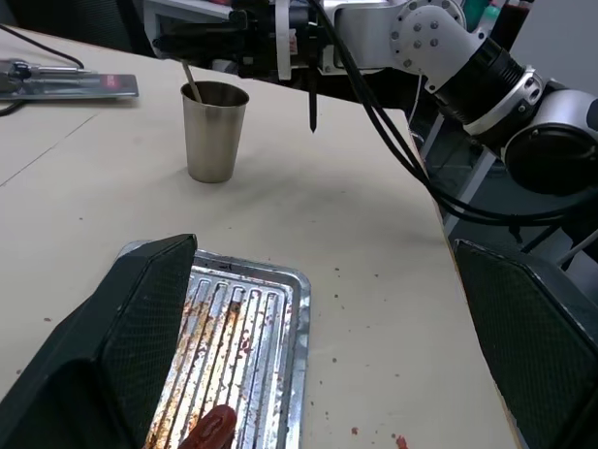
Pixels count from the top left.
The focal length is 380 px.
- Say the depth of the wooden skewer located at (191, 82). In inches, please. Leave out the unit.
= 13.6
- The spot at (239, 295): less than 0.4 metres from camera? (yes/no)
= Yes
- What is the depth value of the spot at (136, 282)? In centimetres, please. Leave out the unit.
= 6.8
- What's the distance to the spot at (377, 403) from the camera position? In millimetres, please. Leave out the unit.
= 243
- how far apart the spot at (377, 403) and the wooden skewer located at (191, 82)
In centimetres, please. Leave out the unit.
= 30.5
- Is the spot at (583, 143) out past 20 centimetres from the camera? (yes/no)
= Yes
